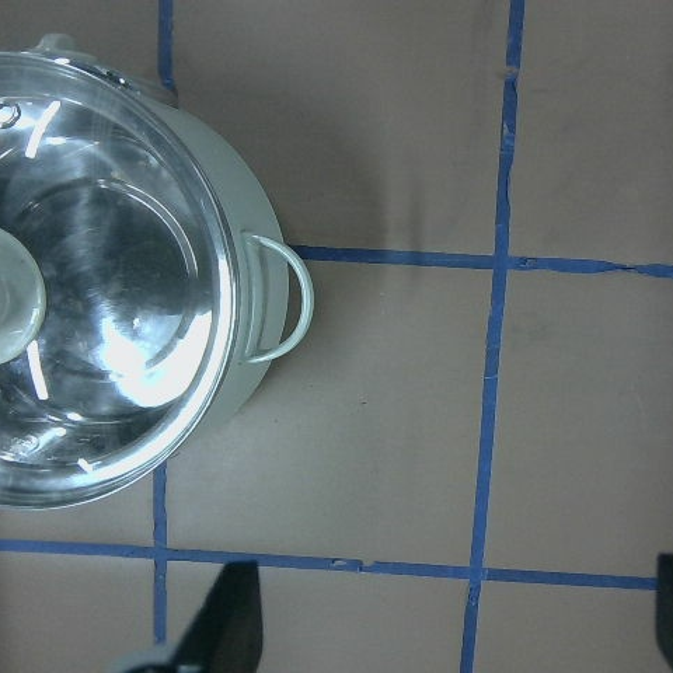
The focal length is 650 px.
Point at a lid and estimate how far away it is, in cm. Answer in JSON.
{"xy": [101, 202], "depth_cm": 42.4}
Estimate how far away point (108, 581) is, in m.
0.504
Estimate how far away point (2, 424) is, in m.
0.397
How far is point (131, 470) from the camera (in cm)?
35.6
